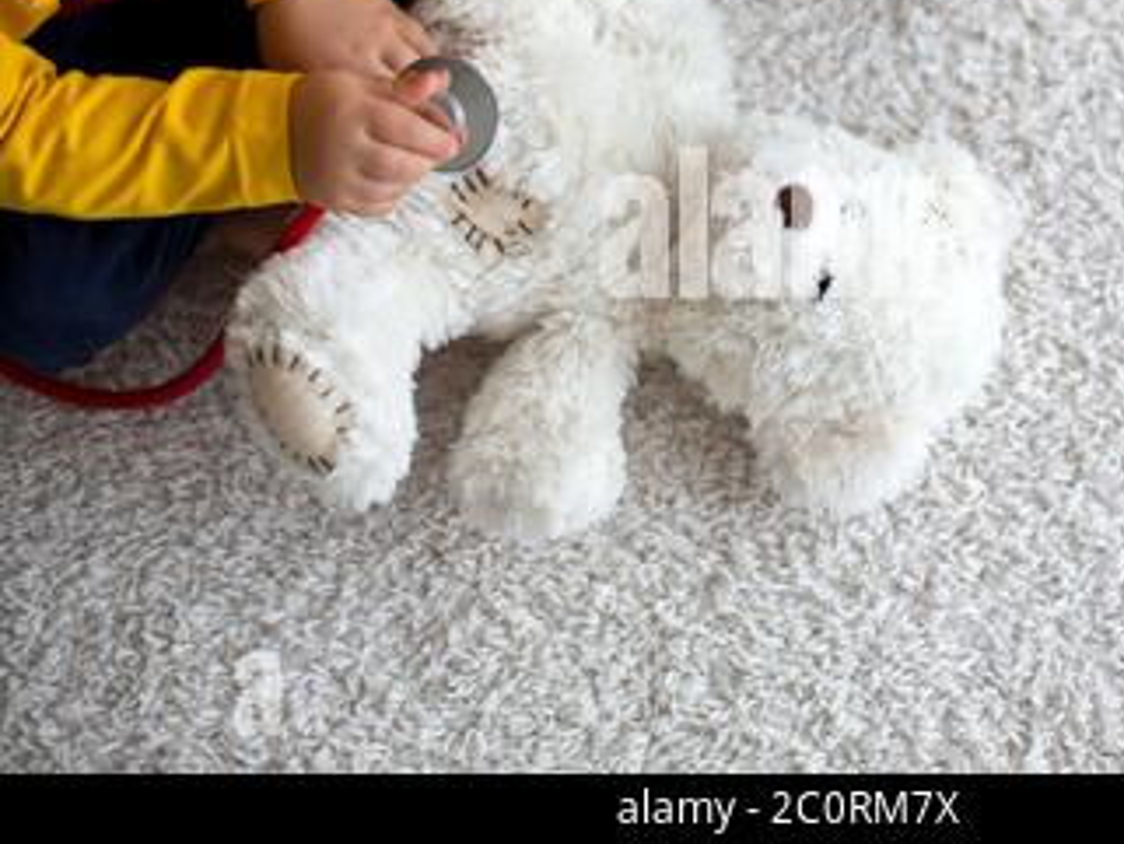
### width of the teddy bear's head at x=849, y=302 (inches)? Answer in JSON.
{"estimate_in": 5.9}

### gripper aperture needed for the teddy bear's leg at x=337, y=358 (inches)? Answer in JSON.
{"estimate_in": 3.4}

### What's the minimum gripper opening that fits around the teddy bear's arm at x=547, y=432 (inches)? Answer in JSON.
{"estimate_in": 2.6}

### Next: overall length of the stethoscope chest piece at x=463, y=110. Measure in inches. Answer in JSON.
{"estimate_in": 1.7}

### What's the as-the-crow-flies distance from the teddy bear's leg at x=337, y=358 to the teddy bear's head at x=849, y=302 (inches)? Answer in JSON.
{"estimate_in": 8.0}

